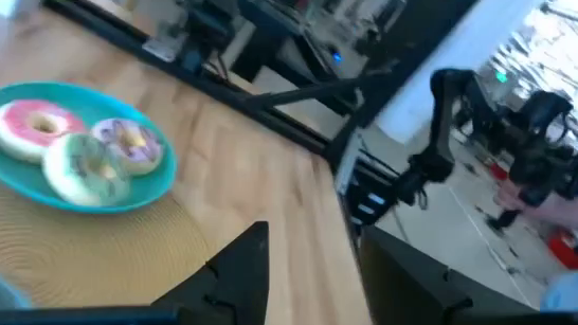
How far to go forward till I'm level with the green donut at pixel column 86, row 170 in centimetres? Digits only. 20.7
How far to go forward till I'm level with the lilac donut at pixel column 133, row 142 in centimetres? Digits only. 29.8
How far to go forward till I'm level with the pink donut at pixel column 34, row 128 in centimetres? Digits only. 23.8
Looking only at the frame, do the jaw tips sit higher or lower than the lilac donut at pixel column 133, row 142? lower
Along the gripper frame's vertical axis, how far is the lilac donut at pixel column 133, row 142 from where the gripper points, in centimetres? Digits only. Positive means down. +4.2
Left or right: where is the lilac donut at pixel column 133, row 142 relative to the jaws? left
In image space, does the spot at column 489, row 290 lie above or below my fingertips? below
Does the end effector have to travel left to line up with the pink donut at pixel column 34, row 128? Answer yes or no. yes
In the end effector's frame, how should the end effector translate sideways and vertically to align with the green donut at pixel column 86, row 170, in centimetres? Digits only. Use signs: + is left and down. [+20.2, +4.7]
